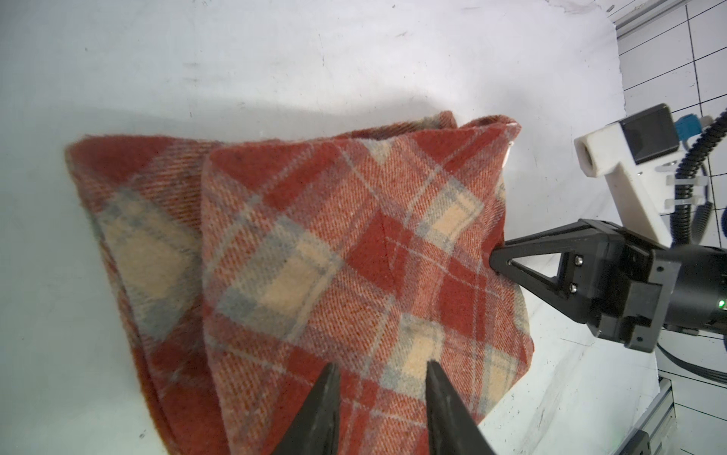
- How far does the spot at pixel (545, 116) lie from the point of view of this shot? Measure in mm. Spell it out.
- Three hundred thirty-five millimetres.
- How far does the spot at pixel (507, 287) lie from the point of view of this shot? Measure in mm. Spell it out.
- Two hundred thirty-one millimetres.
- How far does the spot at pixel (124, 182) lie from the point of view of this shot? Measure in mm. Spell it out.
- One hundred seven millimetres.
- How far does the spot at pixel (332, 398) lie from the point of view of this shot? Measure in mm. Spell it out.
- Eighty-three millimetres.
